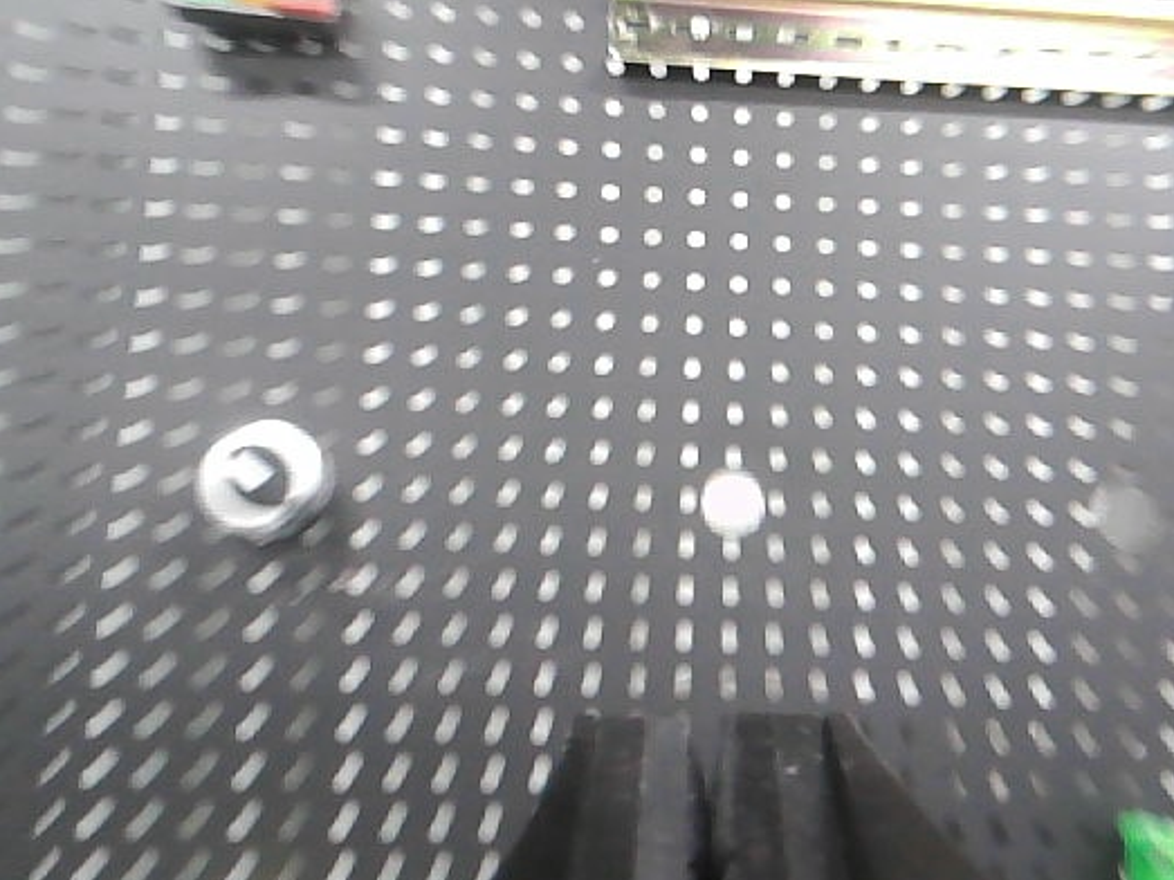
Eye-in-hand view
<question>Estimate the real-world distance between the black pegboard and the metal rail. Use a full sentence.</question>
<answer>The straight-line distance between the black pegboard and the metal rail is 11.3 cm.</answer>
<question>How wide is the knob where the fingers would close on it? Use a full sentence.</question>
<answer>Side to side, the width of the knob is about 4.3 cm.</answer>
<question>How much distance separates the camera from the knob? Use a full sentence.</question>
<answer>The camera's distance to the knob comes out to 35.8 cm.</answer>
